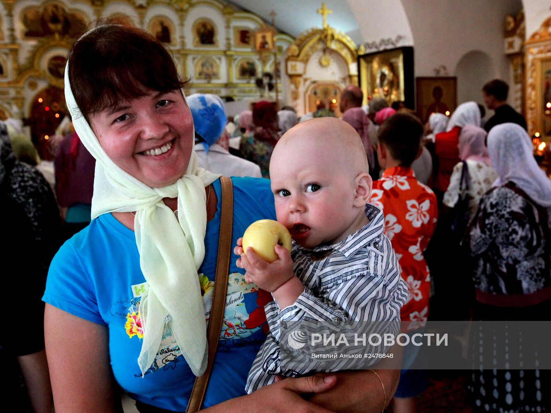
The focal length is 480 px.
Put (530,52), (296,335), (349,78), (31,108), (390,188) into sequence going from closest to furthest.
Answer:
(296,335) < (390,188) < (530,52) < (31,108) < (349,78)

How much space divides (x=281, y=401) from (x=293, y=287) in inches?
11.4

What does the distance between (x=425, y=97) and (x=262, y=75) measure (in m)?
9.88

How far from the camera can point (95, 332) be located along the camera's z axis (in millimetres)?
1335

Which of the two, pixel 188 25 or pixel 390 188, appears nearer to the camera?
pixel 390 188

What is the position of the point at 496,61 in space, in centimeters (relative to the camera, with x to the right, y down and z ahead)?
(559, -367, 1217)

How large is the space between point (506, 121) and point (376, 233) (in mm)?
4346

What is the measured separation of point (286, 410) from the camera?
1215mm

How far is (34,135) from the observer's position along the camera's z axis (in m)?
16.7

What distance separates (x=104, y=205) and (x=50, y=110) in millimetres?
17143

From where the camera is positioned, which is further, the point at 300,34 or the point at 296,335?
the point at 300,34

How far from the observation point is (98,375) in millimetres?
1336

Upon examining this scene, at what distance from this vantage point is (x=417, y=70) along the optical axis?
1066 cm

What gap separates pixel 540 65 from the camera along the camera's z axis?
28.1 feet

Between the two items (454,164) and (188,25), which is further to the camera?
(188,25)

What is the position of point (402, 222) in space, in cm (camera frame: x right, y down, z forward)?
(75, 9, 286)

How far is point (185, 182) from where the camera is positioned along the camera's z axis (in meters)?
1.48

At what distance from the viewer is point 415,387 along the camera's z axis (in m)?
2.95

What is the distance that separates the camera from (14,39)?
1632 cm

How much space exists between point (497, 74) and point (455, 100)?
1.98 metres

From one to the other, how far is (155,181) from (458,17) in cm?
1150

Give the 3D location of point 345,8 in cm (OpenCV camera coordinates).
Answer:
(232, -653, 1596)

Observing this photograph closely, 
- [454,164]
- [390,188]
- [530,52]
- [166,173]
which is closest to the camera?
[166,173]
